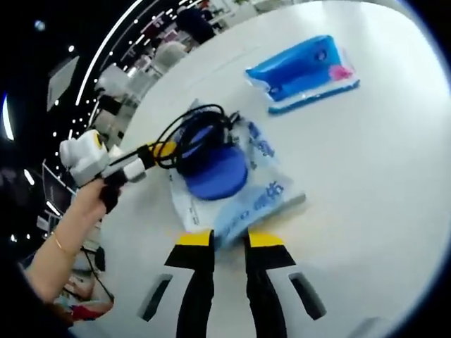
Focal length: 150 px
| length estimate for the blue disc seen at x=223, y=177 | 6.7 centimetres |
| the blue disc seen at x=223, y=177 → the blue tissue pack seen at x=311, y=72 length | 16.8 centimetres |
